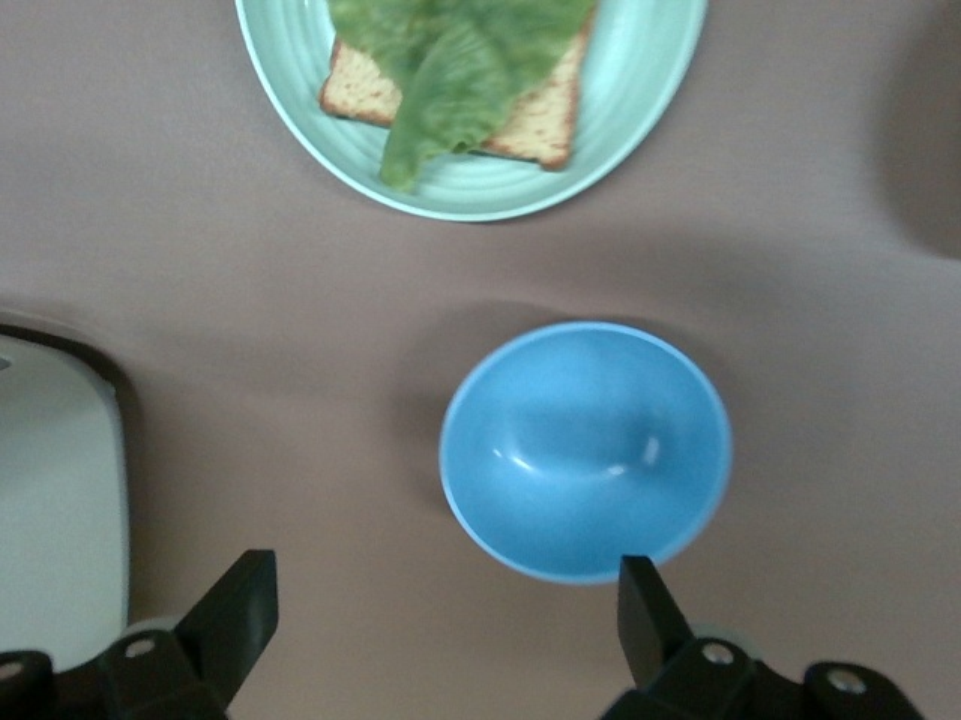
**If you ran np.fliplr on the photo, which side would the green plate located at column 646, row 38 appear on, right or left?**
Left

**Which way should the gripper drift, left or right, to bump into the green plate located at column 646, row 38?**
Right

